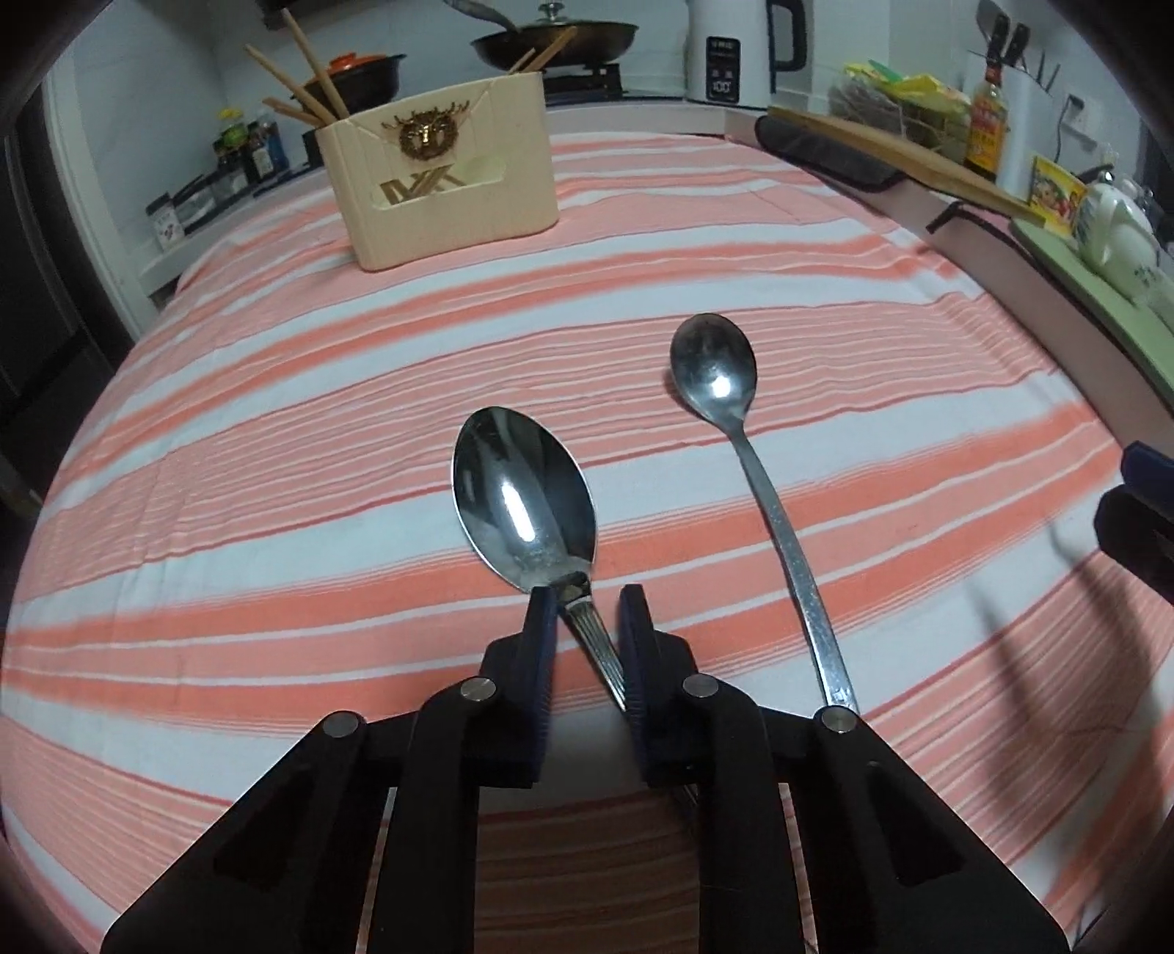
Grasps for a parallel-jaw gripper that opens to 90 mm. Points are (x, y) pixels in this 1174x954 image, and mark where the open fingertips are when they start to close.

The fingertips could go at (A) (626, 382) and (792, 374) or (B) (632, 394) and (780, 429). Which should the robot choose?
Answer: A

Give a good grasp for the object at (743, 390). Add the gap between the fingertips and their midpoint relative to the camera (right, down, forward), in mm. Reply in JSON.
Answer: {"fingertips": [[641, 365], [781, 390]], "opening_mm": 57, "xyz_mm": [51, -43, 171]}

